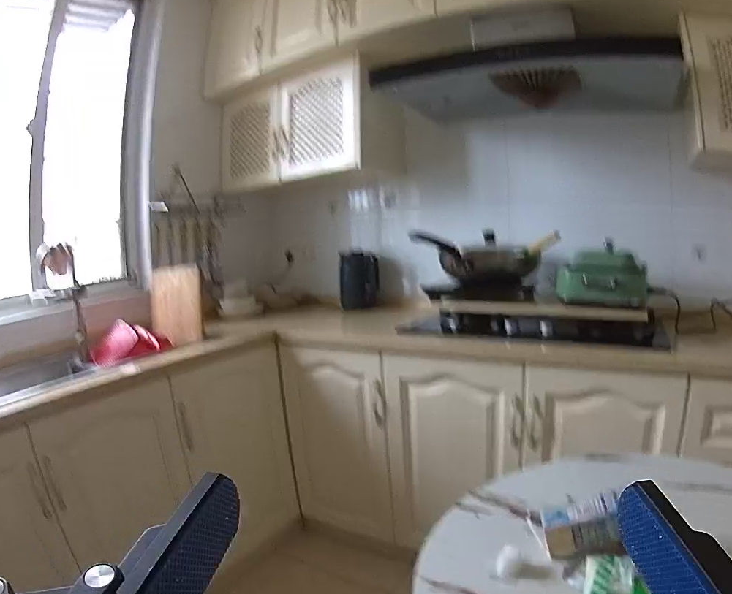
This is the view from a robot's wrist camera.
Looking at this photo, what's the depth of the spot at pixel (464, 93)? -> Somewhere near 1.40 m.
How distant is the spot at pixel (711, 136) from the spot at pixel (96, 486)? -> It's about 1.86 m.
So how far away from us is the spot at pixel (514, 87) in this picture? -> I'd estimate 1.30 m.
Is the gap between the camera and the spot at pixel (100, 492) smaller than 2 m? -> Yes
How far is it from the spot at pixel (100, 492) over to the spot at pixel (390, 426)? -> Close to 0.84 m.
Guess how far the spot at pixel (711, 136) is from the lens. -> 1.00 m.
